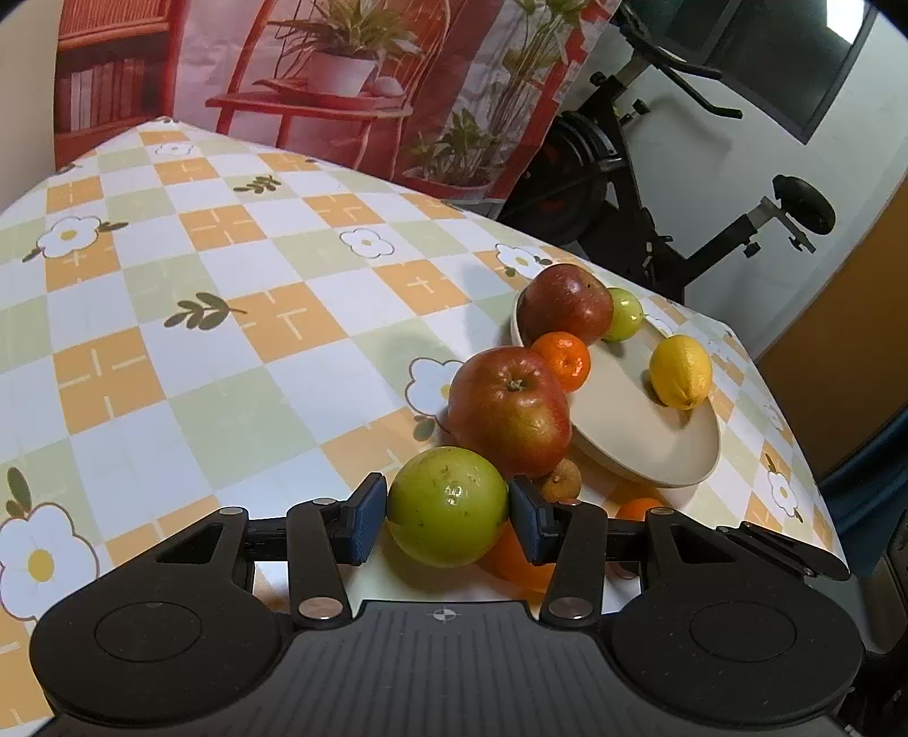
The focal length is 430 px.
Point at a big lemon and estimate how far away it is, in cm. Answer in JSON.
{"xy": [679, 361], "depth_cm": 29.1}
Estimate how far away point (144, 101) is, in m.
0.42
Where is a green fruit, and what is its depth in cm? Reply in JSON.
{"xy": [446, 497], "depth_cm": 13.6}
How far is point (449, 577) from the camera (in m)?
0.17
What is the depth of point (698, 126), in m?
1.04
